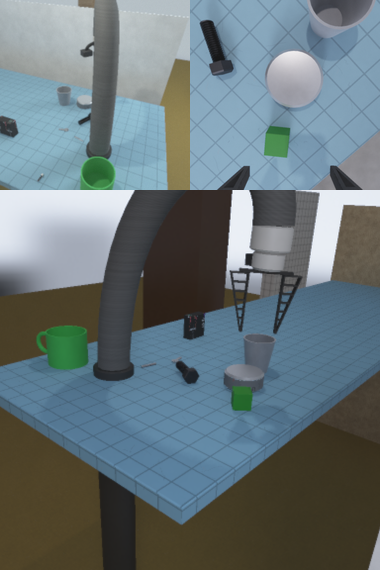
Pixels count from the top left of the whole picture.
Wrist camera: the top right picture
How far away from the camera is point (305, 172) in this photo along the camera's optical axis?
0.866 feet

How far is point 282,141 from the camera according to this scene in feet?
0.736

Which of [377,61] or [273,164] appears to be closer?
[377,61]

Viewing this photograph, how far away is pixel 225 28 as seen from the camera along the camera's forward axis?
0.248 metres

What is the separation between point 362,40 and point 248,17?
18.5cm

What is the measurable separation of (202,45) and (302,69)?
17.1cm

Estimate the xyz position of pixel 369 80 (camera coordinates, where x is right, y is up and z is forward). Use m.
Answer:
(0.139, 0.024, 0.238)

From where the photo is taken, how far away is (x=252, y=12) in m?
0.242

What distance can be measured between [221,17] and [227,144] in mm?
212

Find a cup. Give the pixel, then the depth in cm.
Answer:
(337,15), 22.8 cm

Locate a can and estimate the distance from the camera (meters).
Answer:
[293,78], 0.213 meters

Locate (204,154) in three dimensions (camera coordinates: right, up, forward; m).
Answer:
(-0.142, -0.107, 0.275)

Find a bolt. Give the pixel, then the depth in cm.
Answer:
[215,50], 23.0 cm

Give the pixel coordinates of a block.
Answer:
(277, 141)

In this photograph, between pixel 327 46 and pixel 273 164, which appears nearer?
pixel 327 46

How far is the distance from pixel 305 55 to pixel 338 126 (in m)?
0.132

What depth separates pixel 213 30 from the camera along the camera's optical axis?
23.1 centimetres

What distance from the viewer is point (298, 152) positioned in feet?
0.857

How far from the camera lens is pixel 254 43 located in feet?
0.811

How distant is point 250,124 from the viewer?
263 mm
